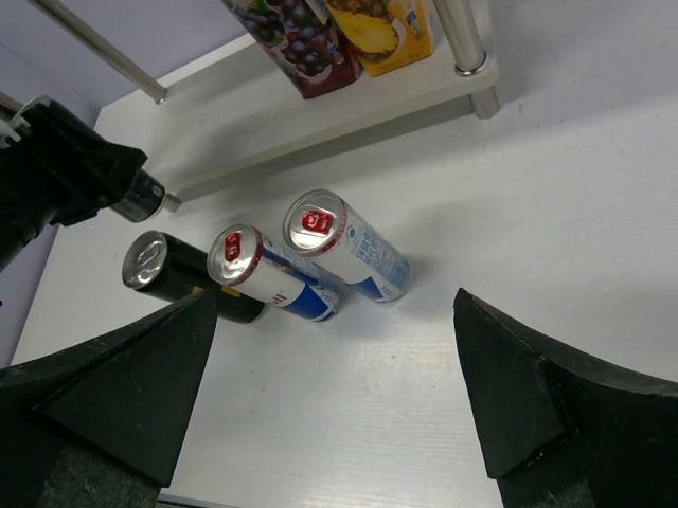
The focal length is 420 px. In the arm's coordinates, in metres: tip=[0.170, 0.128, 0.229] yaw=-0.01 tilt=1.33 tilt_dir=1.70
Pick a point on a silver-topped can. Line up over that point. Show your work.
Silver-topped can: at (323, 230)
Spot straight below the gripper: (482, 377)
Error right in the image ~ -0.068 m
Error up in the image ~ 0.088 m
Image right, in the arm's axes = (cos(yaw), sin(yaw)) = (cos(-0.01), sin(-0.01)) = (1.000, -0.010)
Image up, in the arm's axes = (-sin(yaw), cos(yaw)) = (0.010, 1.000)
Move = error right * image right + error up * image up = -0.068 * (1.000, -0.010) + 0.088 * (0.010, 1.000) = (-0.067, 0.089) m
Target = tip + move = (0.170, 0.128) + (-0.067, 0.089) = (0.103, 0.217) m
Length of the move = sqrt((-0.067)**2 + 0.089**2) = 0.111 m
Lined up to begin with (within 0.02 m)? 0.111 >= 0.02, so no
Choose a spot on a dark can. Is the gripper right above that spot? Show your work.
Dark can: at (165, 269)
Spot straight below the gripper: (482, 377)
Error right in the image ~ -0.219 m
Error up in the image ~ 0.085 m
Image right, in the arm's axes = (cos(yaw), sin(yaw)) = (cos(-0.01), sin(-0.01)) = (1.000, -0.010)
Image up, in the arm's axes = (-sin(yaw), cos(yaw)) = (0.010, 1.000)
Move = error right * image right + error up * image up = -0.219 * (1.000, -0.010) + 0.085 * (0.010, 1.000) = (-0.218, 0.087) m
Target = tip + move = (0.170, 0.128) + (-0.218, 0.087) = (-0.048, 0.215) m
Length of the move = sqrt((-0.218)**2 + 0.087**2) = 0.235 m
Lined up (within 0.02 m)? 0.235 >= 0.02, so no
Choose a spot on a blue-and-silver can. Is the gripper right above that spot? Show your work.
Blue-and-silver can: at (246, 259)
Spot straight below the gripper: (482, 377)
Error right in the image ~ -0.136 m
Error up in the image ~ 0.080 m
Image right, in the arm's axes = (cos(yaw), sin(yaw)) = (cos(-0.01), sin(-0.01)) = (1.000, -0.010)
Image up, in the arm's axes = (-sin(yaw), cos(yaw)) = (0.010, 1.000)
Move = error right * image right + error up * image up = -0.136 * (1.000, -0.010) + 0.080 * (0.010, 1.000) = (-0.135, 0.081) m
Target = tip + move = (0.170, 0.128) + (-0.135, 0.081) = (0.035, 0.209) m
Length of the move = sqrt((-0.135)**2 + 0.081**2) = 0.157 m
Lined up (within 0.02 m)? 0.157 >= 0.02, so no
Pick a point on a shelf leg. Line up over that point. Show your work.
Shelf leg: at (464, 23)
Spot straight below the gripper: (482, 377)
Error right in the image ~ 0.043 m, ignoring height (the point only appears left of the landing spot because of the viewpoint)
Error up in the image ~ 0.253 m
Image right, in the arm's axes = (cos(yaw), sin(yaw)) = (cos(-0.01), sin(-0.01)) = (1.000, -0.010)
Image up, in the arm's axes = (-sin(yaw), cos(yaw)) = (0.010, 1.000)
Move = error right * image right + error up * image up = 0.043 * (1.000, -0.010) + 0.253 * (0.010, 1.000) = (0.046, 0.253) m
Target = tip + move = (0.170, 0.128) + (0.046, 0.253) = (0.216, 0.381) m
Length of the move = sqrt(0.046**2 + 0.253**2) = 0.257 m
Lined up to begin with (within 0.02 m)? 0.257 >= 0.02, so no
